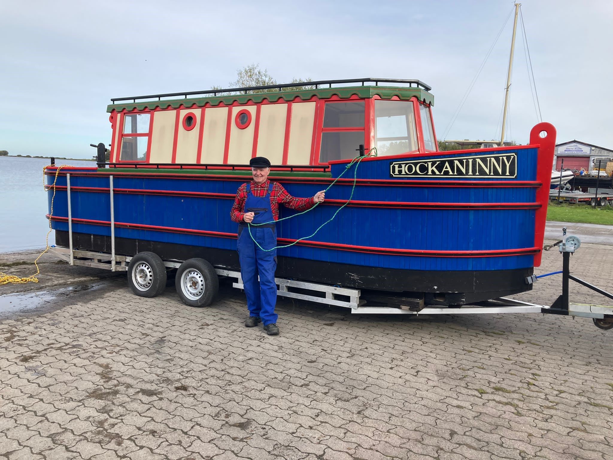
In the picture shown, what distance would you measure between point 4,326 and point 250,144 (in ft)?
12.6

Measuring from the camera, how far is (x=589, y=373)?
4.49 m

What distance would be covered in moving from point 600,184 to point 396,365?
33066 mm

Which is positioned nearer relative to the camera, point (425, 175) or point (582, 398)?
point (582, 398)

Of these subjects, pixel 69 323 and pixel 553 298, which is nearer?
pixel 69 323

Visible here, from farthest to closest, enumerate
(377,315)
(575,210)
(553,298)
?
(575,210) → (553,298) → (377,315)

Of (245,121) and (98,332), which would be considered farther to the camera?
(245,121)

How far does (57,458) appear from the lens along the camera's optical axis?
3.00 m

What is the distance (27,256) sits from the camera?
11430 millimetres

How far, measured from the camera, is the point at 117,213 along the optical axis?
7.40m

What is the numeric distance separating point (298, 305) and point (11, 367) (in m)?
3.53

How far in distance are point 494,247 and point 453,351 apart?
1.20 m

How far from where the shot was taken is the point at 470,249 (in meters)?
5.02

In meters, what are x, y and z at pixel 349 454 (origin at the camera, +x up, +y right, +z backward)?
(-1.47, 0.28, -3.08)

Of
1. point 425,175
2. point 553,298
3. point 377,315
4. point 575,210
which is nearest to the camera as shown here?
point 425,175

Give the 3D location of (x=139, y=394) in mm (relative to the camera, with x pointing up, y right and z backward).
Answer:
(-1359, -1377, -3883)

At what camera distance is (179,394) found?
3893 mm

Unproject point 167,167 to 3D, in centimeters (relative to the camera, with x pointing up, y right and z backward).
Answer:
(94, -208, -705)

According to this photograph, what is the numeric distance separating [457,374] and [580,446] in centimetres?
128

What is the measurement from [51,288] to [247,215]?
435cm

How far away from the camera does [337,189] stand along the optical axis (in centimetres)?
546

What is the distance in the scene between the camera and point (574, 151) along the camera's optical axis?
5000cm

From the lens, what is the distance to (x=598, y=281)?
870 centimetres
